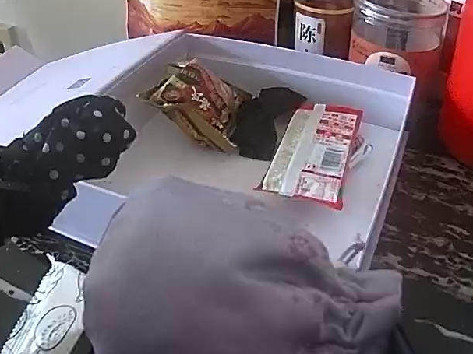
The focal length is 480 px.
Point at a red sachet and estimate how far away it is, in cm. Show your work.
Pixel: (317, 152)
Opposite edges: (279, 143), (350, 160)
Apparent size = √((350 - 279)² + (160 - 143)²) = 73 px
True size ≈ 5.4 cm
Depth = focal length × true size / apparent size = 480 × 5.4 / 73 = 35.5 cm
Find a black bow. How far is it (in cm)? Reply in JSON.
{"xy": [266, 121], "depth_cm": 39.8}
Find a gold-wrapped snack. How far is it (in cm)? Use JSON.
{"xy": [196, 102], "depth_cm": 36.3}
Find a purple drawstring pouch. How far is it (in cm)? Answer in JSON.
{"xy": [231, 311], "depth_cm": 8.6}
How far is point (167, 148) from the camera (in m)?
0.39
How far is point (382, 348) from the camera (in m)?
0.10
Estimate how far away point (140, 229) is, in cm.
9.6
